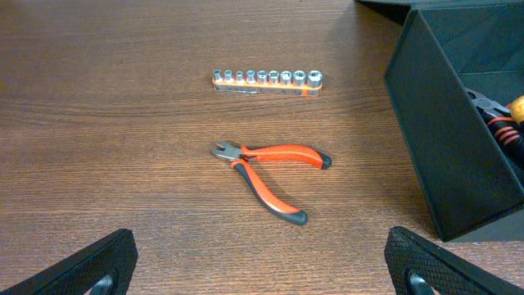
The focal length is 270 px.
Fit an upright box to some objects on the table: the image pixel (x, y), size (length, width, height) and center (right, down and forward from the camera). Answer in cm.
socket set on rail: [297, 83], [11.8, 3.0, 2.2], [0.6, -7.5, 29.5] cm

